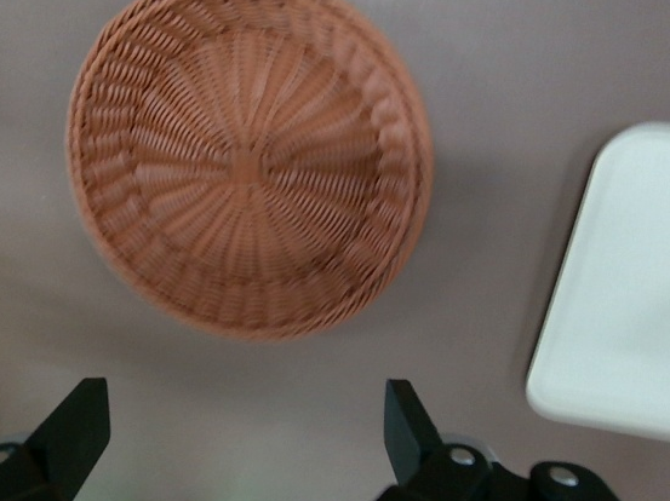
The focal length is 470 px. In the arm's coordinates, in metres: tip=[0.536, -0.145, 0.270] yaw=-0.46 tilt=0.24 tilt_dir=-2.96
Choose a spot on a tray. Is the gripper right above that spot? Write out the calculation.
Tray: at (611, 337)
Going straight down, the gripper lands at: (327, 203)
Offset right in the picture ≈ 0.250 m
Offset up in the picture ≈ -0.114 m
Picture right, in the arm's axes = (cos(yaw), sin(yaw)) = (cos(-0.46), sin(-0.46)) = (0.896, -0.444)
Picture up, in the arm's axes = (-sin(yaw), cos(yaw)) = (0.444, 0.896)
Move = offset right × picture right + offset up × picture up = 0.250 × (0.896, -0.444) + (-0.114) × (0.444, 0.896) = (0.173, -0.213) m
Target = tip + move = (0.536, -0.145) + (0.173, -0.213) = (0.709, -0.358) m
Distance to move = √(0.173² + (-0.213)²) = 0.274 m
Lined up (within 0.02 m)? 0.274 ≥ 0.02, so no
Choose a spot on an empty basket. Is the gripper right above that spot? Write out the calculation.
Empty basket: at (246, 168)
Going straight down, the gripper lands at: (327, 203)
Offset right in the picture ≈ -0.073 m
Offset up in the picture ≈ 0.028 m
Picture right, in the arm's axes = (cos(yaw), sin(yaw)) = (cos(-0.46), sin(-0.46)) = (0.896, -0.444)
Picture up, in the arm's axes = (-sin(yaw), cos(yaw)) = (0.444, 0.896)
Move = offset right × picture right + offset up × picture up = -0.073 × (0.896, -0.444) + 0.028 × (0.444, 0.896) = (-0.053, 0.057) m
Target = tip + move = (0.536, -0.145) + (-0.053, 0.057) = (0.483, -0.088) m
Distance to move = √((-0.053)² + 0.057²) = 0.078 m
Lined up (within 0.02 m)? 0.078 ≥ 0.02, so no
